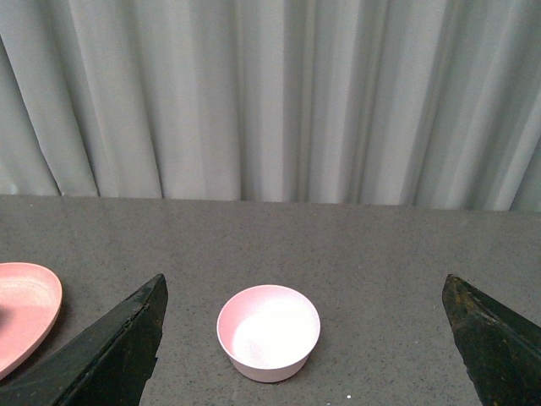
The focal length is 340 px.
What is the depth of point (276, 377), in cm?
37.2
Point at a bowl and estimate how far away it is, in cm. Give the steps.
Location: (269, 331)
Opposite edges: (243, 290), (298, 372)
Apparent size = √((298 - 243)² + (372 - 290)²) = 99 px
Physical size ≈ 12.3 cm
Distance from the camera = focal length · physical size / apparent size = 340 · 12.3 / 99 = 42.2 cm
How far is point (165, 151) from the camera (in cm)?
70.5
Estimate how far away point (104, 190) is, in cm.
76.5
